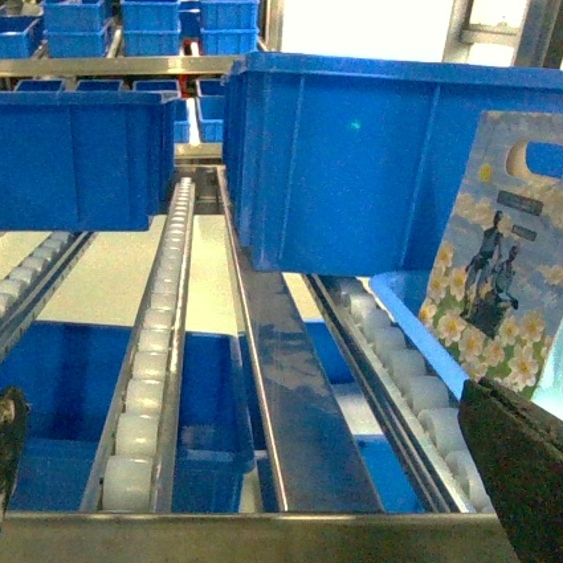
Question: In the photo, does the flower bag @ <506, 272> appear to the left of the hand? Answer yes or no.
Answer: No.

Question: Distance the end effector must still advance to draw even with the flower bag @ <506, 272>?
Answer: 7.1 inches.

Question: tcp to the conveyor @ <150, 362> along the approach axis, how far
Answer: I'd say 8.4 inches.

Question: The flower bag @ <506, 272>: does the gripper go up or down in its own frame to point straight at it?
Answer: Go down.

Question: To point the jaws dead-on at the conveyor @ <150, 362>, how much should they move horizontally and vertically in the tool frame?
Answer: It's 1.7 inches to the left and 6.4 inches down in the gripper's frame.

